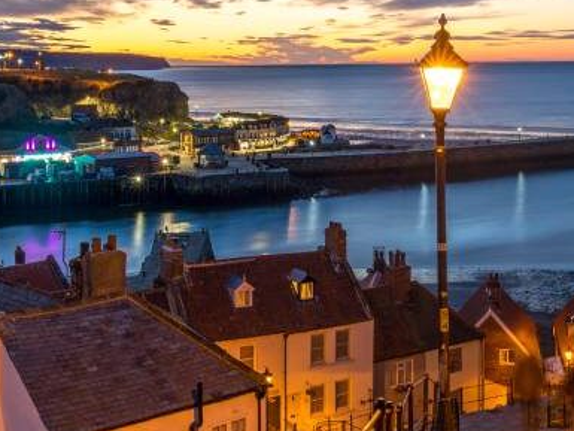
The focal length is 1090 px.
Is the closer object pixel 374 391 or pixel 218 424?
pixel 218 424

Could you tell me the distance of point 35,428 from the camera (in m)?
15.2

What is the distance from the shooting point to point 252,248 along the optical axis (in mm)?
76143

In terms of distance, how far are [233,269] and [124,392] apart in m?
11.7

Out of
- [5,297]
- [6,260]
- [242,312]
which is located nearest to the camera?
[5,297]

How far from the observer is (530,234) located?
77058mm

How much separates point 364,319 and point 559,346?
9484 mm

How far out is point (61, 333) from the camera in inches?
652

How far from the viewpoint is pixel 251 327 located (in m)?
26.8

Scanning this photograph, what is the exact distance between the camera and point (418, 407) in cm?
2919

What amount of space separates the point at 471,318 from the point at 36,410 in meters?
21.0

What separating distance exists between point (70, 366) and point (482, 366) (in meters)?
18.5

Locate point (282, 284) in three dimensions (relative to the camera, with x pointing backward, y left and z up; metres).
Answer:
(-28.14, 0.12, -1.78)

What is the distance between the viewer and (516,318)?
3433 centimetres

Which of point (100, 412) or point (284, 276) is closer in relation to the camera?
point (100, 412)

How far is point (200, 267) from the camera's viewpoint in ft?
91.3

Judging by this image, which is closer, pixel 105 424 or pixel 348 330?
pixel 105 424

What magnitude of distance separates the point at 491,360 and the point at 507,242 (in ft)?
136

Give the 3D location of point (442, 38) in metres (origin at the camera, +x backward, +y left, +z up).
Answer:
(-10.93, -1.54, 1.76)

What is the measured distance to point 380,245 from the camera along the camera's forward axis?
73.7 meters

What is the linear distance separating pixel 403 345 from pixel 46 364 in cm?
1574

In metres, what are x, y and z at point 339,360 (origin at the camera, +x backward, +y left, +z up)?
(-27.94, -1.33, -3.71)

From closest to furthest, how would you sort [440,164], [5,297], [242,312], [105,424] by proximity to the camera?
[440,164]
[105,424]
[5,297]
[242,312]
